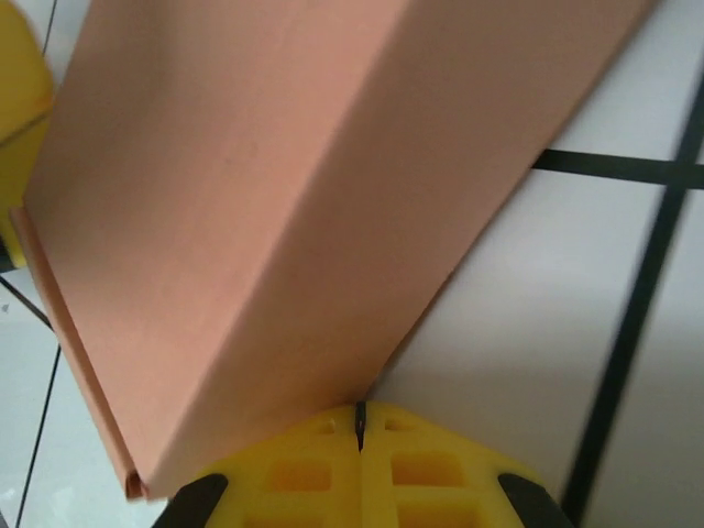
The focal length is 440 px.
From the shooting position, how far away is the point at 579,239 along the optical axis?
0.252ft

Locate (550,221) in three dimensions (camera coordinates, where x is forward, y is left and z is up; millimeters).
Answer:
(80, -37, 9)

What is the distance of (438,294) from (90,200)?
3.18 inches

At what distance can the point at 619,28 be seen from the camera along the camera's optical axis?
6.9 cm

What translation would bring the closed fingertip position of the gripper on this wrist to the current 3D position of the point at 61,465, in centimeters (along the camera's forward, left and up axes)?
(8.6, 12.3, -4.8)

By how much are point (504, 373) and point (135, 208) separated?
77 millimetres

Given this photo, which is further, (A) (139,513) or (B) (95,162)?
(A) (139,513)

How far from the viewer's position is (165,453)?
0.070m

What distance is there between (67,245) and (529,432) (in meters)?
0.110

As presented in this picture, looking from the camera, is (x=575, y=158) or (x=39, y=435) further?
(x=39, y=435)

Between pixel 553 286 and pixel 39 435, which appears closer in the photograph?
pixel 553 286

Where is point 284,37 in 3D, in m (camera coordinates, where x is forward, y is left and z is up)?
(0.061, 0.009, 0.033)

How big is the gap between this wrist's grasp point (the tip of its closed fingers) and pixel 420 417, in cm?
1.7

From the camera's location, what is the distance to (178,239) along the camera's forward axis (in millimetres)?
72

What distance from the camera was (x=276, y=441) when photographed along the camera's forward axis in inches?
2.88

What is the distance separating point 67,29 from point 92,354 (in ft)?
0.711

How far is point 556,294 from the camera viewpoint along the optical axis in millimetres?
78

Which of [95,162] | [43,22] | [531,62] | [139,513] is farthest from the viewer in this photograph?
[43,22]

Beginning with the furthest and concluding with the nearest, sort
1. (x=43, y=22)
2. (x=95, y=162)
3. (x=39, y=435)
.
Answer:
(x=43, y=22)
(x=39, y=435)
(x=95, y=162)

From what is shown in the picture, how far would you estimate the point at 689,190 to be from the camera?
0.225ft

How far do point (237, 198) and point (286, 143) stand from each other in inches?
0.46

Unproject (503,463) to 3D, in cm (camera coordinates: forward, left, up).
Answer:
(6.6, -2.3, -3.0)

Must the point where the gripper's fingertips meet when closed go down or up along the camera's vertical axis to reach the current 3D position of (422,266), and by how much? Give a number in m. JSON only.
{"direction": "up", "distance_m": 0.035}

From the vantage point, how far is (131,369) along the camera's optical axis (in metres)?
0.078

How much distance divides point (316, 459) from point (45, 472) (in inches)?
7.17

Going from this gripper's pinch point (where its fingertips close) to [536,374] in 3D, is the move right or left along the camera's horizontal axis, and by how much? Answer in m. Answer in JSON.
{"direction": "right", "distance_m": 0.031}

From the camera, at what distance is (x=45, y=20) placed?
0.243 m
